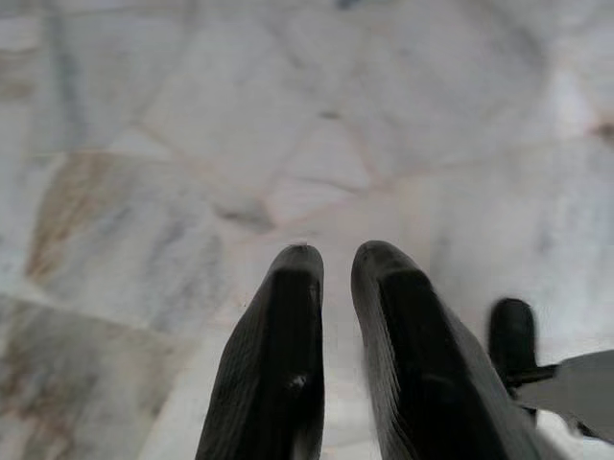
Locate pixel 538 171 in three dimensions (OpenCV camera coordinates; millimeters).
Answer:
(387, -105, 661)

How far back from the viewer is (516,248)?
646 millimetres

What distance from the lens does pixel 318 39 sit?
79.0 centimetres

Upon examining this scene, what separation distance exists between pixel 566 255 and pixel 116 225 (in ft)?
2.700

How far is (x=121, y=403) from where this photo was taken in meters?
0.727

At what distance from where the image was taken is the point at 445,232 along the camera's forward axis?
66.4 cm

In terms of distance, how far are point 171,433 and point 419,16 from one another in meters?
0.934

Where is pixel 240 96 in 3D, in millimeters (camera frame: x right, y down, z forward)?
(-144, -276, 789)

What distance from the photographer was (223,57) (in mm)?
802

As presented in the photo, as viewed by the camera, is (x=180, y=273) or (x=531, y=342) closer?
(x=531, y=342)

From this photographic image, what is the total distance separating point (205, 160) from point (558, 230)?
2.126 feet

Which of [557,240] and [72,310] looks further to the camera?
[72,310]

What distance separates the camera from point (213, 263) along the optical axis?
2.353ft

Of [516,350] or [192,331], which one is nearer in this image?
[516,350]

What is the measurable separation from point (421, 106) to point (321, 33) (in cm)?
25.6

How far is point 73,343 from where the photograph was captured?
767 mm

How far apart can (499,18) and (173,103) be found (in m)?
0.688

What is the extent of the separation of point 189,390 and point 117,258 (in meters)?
0.295

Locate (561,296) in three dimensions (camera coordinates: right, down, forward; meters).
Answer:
(0.404, 0.103, 0.628)

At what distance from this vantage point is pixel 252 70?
792 mm

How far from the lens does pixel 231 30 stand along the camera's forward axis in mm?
806
